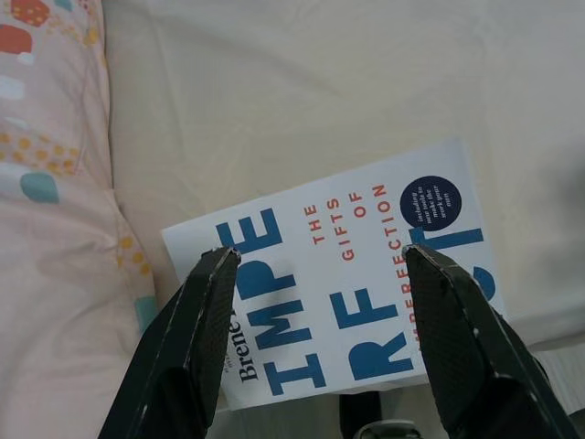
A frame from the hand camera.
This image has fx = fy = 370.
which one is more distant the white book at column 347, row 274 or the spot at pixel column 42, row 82 the spot at pixel column 42, row 82
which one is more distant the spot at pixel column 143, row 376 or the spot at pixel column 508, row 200 the spot at pixel column 508, row 200
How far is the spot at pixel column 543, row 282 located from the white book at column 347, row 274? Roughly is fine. about 136 mm
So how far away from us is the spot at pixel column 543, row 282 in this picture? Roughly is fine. about 255 mm
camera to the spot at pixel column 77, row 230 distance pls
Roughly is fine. about 265 mm
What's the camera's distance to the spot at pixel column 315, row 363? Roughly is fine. about 256 mm
